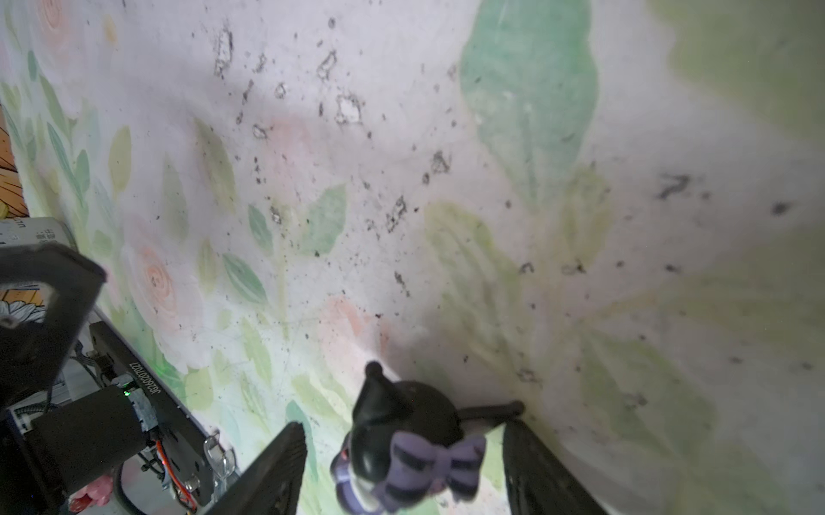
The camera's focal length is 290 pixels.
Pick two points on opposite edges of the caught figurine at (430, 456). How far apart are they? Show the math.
Physical size ≈ 4.0 cm
Edge pixels: (347, 433), (479, 470)
Apparent size = √((479 - 347)² + (470 - 433)²) = 137 px
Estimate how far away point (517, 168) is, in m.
0.08
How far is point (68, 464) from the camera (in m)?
0.20
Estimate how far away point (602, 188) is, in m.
0.07
